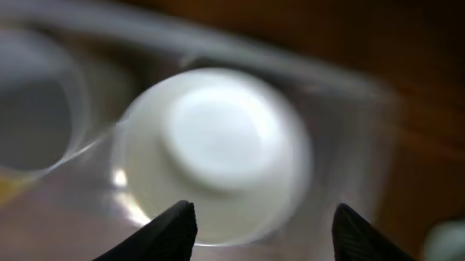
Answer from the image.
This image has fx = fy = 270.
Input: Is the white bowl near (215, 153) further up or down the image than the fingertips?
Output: up
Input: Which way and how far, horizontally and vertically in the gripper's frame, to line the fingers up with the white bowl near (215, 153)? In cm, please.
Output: left 4.0 cm and down 4.9 cm
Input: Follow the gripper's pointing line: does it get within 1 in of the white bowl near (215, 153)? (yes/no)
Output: no
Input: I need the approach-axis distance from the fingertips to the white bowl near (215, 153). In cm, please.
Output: 13.2 cm
